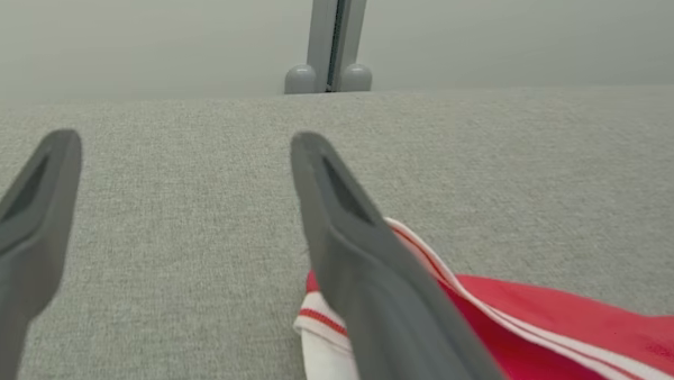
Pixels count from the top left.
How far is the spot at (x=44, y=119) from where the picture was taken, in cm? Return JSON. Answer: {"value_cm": 33.8}
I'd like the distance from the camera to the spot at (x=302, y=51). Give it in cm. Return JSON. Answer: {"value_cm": 69.4}
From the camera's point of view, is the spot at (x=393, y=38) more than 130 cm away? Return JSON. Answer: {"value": false}
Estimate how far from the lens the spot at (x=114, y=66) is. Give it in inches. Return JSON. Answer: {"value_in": 25.4}
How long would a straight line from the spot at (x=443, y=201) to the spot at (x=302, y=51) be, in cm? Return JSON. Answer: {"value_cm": 44.3}
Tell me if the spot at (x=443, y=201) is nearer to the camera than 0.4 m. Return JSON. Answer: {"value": true}
